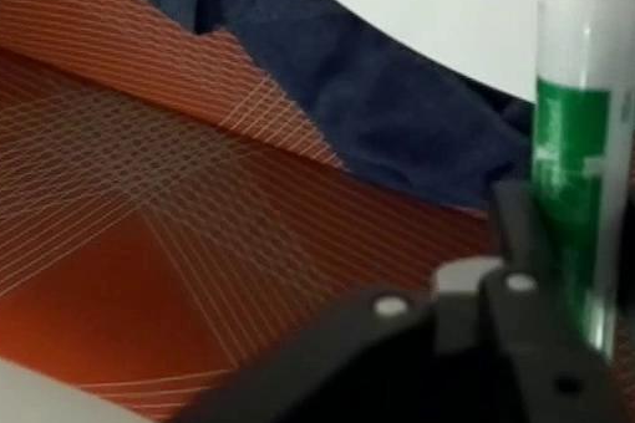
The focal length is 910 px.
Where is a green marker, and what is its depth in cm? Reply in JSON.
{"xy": [580, 158], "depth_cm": 15.0}
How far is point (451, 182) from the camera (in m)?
1.029
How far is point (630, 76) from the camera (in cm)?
14.9
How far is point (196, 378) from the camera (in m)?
1.002
